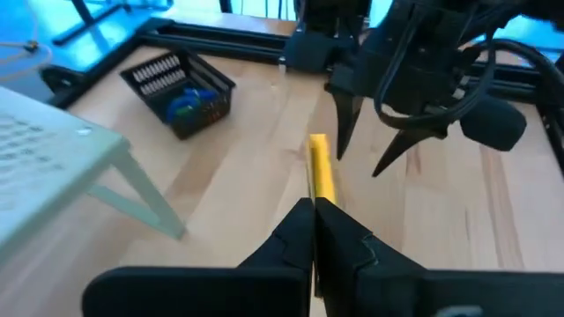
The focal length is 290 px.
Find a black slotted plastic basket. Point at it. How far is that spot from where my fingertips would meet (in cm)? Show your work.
Where the fingertips would meet: at (310, 211), depth ≈ 11.0 cm
Black slotted plastic basket: at (177, 70), depth ≈ 47.8 cm
Forward = object depth - fingertip depth = 47.8 - 11.0 = 36.8 cm
Right of the fingertips ≈ -19.0 cm
Down from the fingertips ≈ -17.1 cm
Total distance = √(forward² + right² + down²) = √(36.8² + (-19.0)² + (-17.1)²) = 44.8 cm
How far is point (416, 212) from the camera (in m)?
0.325
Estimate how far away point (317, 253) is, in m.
0.090
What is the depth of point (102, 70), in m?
0.506
